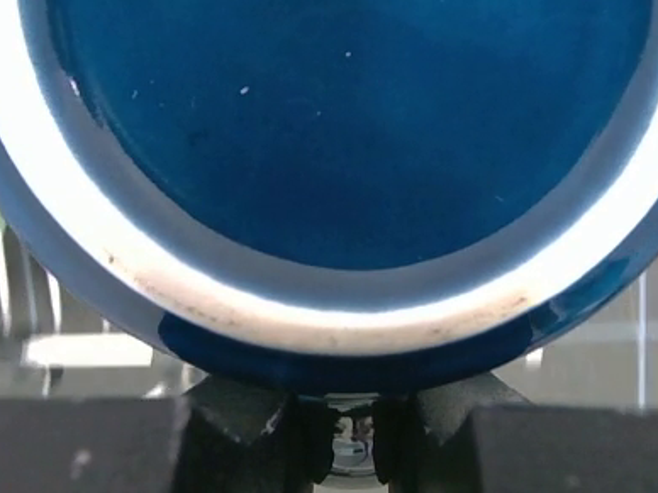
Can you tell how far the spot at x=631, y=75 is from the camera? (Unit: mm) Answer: 86 mm
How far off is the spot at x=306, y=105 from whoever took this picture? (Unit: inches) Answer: 3.7 in
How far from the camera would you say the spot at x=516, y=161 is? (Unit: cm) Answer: 9.2 cm
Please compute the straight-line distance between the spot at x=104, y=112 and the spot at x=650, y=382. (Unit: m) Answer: 0.321 m
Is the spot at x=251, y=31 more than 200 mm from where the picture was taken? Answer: No
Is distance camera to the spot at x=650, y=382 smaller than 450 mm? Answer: Yes
